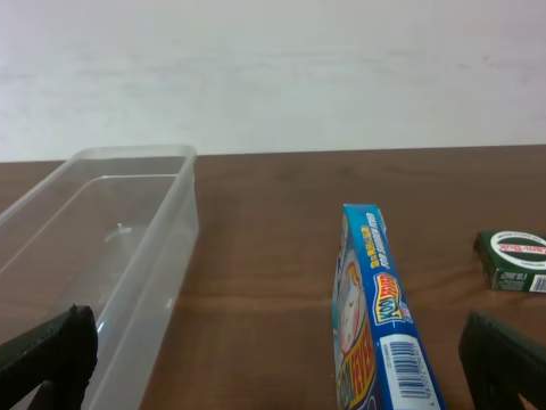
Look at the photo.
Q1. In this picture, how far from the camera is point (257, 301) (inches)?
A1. Estimated at 13.2 in.

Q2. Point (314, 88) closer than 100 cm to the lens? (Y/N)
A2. Y

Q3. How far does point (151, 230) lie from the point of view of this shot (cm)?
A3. Somewhere near 27.2 cm.

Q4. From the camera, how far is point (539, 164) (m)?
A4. 0.543 m or so.

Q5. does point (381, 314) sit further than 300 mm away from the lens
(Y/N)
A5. N

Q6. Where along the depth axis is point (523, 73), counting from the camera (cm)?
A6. The depth is 54.5 cm.

